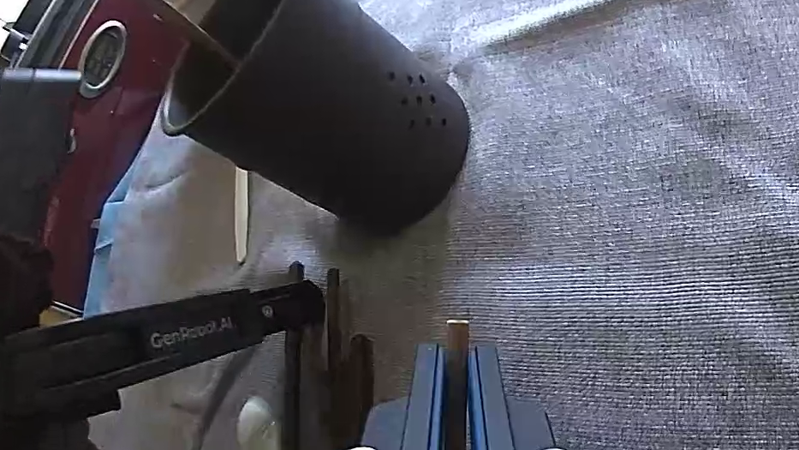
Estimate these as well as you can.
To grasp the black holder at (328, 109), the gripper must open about 6.8 centimeters.
